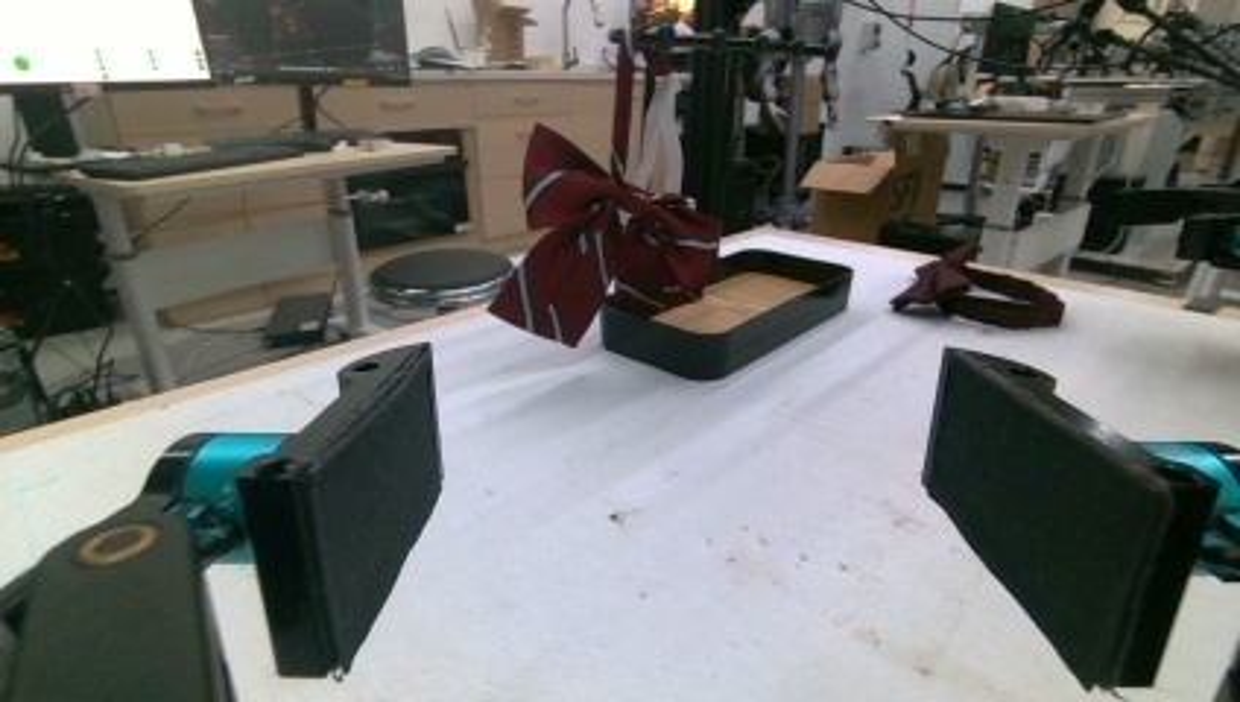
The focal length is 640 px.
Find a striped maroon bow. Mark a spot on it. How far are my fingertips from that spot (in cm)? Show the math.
Where the fingertips would meet: at (674, 393), depth ~ 11.4 cm
Striped maroon bow: at (627, 253), depth ~ 37.4 cm
Ahead = object depth - fingertip depth = 37.4 - 11.4 = 26.0 cm
Right of the fingertips ~ -0.6 cm
Down from the fingertips ~ -6.5 cm
Distance = sqrt(ahead**2 + right**2 + down**2) = sqrt(26.0**2 + (-0.6)**2 + (-6.5)**2) = 26.8 cm
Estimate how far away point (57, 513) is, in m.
0.263
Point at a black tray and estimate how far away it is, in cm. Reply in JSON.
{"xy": [700, 358], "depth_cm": 37.1}
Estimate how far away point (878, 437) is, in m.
0.318
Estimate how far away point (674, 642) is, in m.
0.202
